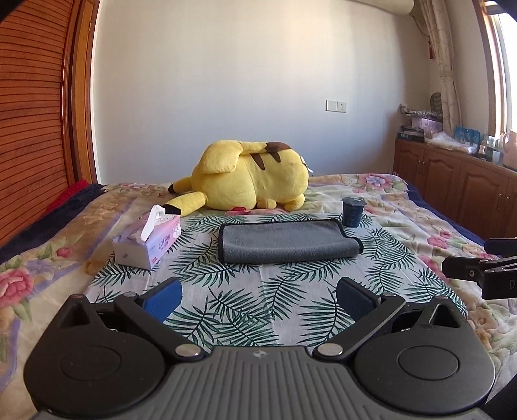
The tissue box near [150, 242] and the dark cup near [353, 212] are forty-eight centimetres apart.
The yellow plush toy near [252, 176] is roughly twenty-one centimetres across.
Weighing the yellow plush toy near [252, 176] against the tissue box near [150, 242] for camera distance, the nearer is the tissue box.
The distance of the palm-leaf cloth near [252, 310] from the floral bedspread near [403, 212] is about seventy centimetres.
